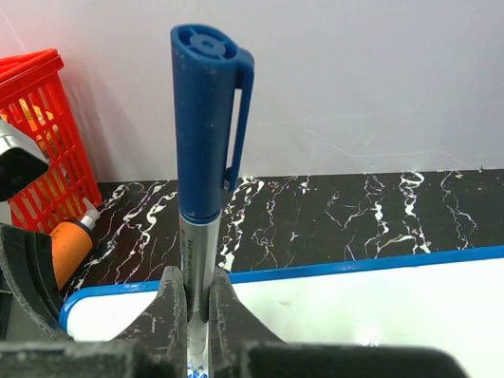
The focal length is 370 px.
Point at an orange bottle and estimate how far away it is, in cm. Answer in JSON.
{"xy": [72, 241], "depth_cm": 48.8}
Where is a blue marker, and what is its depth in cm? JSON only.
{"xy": [212, 66], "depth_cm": 6.2}
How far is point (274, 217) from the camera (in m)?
0.48
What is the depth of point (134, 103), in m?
0.55
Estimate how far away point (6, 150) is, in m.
0.21
